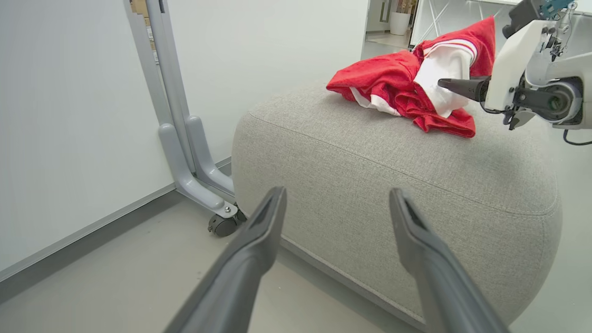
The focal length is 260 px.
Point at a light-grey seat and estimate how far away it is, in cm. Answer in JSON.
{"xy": [393, 174], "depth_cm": 34.9}
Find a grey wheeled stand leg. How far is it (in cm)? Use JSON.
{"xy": [222, 225], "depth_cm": 62.8}
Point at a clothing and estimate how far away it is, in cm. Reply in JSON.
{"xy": [409, 85], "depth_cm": 39.8}
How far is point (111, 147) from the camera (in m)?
0.527
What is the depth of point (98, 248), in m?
0.582
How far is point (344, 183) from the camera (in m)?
0.375
